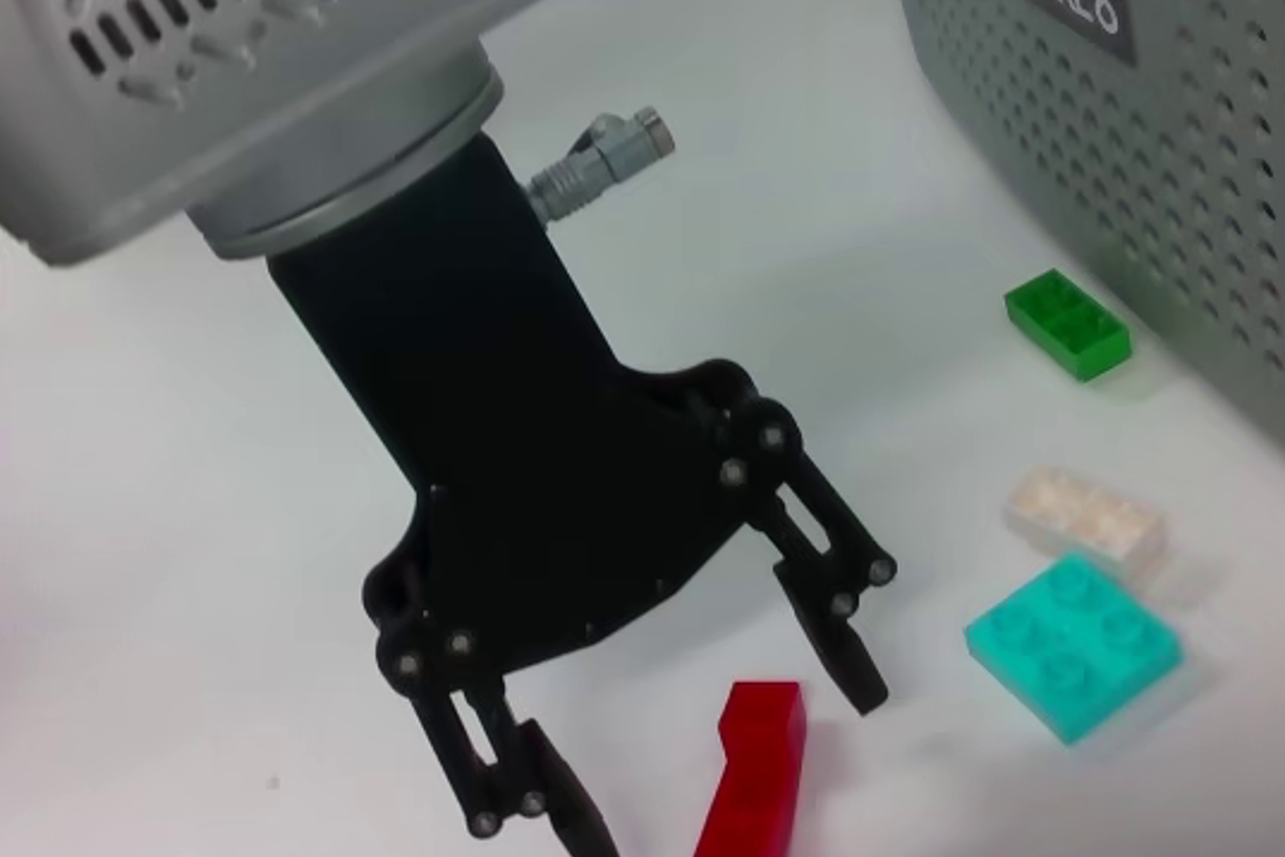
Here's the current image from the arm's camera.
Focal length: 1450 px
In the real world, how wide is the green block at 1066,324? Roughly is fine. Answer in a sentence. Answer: The true width of the green block at 1066,324 is 2 centimetres.
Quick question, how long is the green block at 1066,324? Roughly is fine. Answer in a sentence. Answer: From one end to the other, the green block at 1066,324 is roughly 3 centimetres.
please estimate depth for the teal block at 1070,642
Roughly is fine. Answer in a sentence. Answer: From where the picture was taken, the teal block at 1070,642 is about 31 centimetres away.
